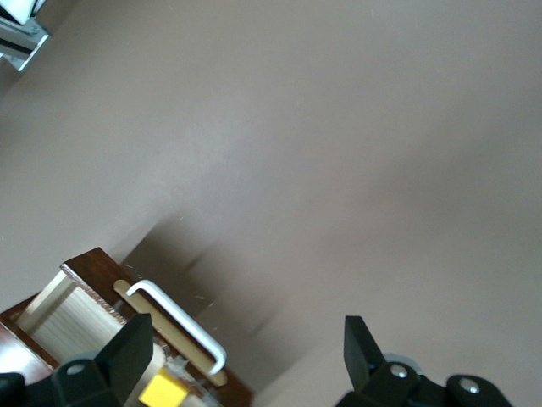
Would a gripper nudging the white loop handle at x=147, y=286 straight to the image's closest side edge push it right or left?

Left.

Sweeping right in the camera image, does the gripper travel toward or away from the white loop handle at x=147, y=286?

Away from.

